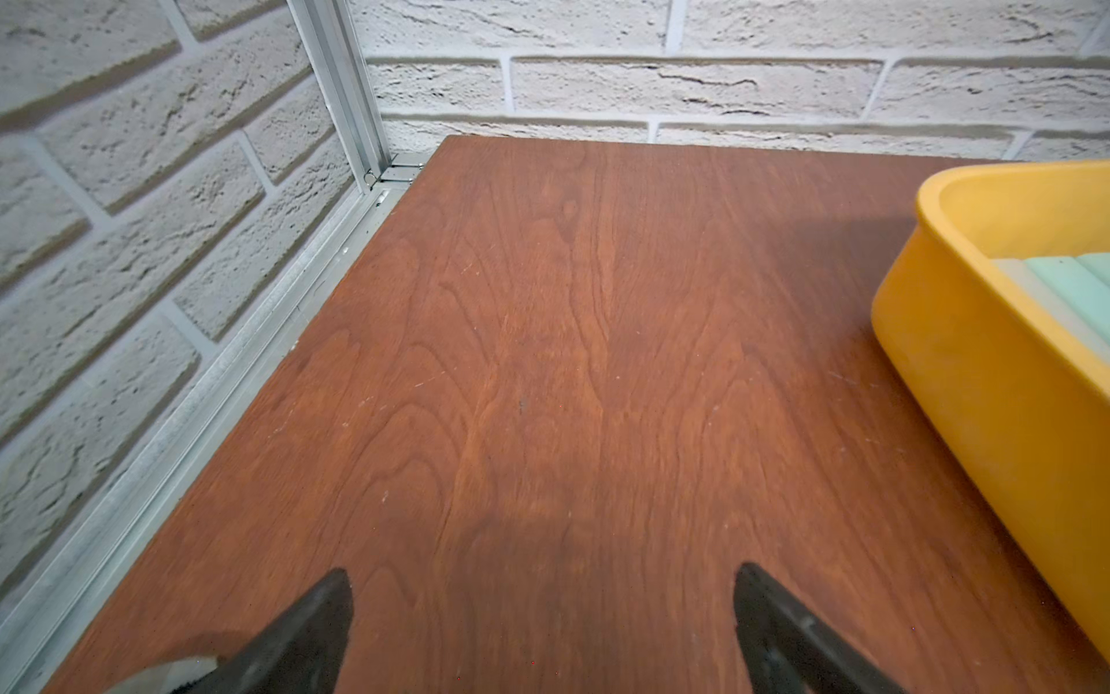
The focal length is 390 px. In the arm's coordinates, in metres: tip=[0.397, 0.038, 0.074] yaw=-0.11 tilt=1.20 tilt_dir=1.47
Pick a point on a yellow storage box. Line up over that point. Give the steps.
Yellow storage box: at (1007, 384)
Going straight down, the gripper lands at: (558, 620)
Error right in the image ≈ 0.173 m
Error up in the image ≈ 0.061 m
Image right, in the arm's axes = (cos(yaw), sin(yaw)) = (cos(-0.11), sin(-0.11)) = (0.994, -0.110)
Image up, in the arm's axes = (-sin(yaw), cos(yaw)) = (0.110, 0.994)
Move = error right · image right + error up · image up = 0.173 · (0.994, -0.110) + 0.061 · (0.110, 0.994) = (0.179, 0.042) m
New position = tip + move = (0.397, 0.038) + (0.179, 0.042) = (0.576, 0.080) m
Length of the move = √(0.179² + 0.042²) = 0.184 m
Lined up already (within 0.02 m)? 0.184 ≥ 0.02, so no
